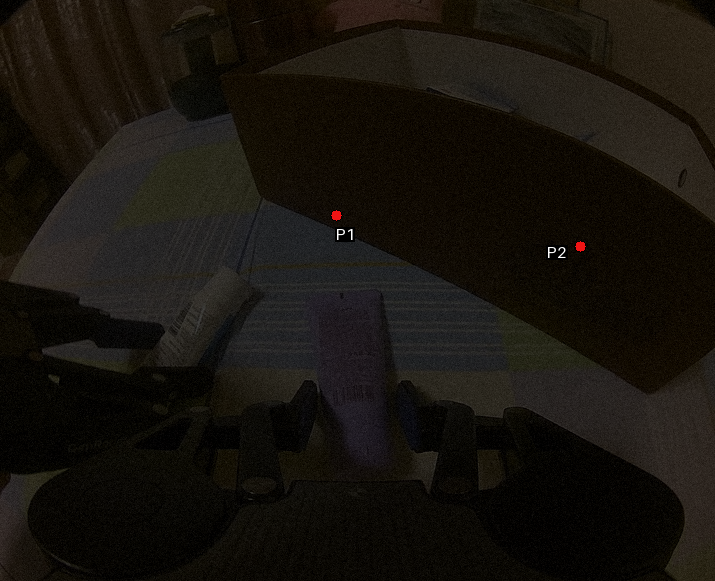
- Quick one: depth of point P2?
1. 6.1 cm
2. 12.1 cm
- 2. 12.1 cm
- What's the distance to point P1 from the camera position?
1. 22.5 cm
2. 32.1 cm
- 1. 22.5 cm
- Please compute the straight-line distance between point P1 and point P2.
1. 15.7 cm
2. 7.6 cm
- 1. 15.7 cm
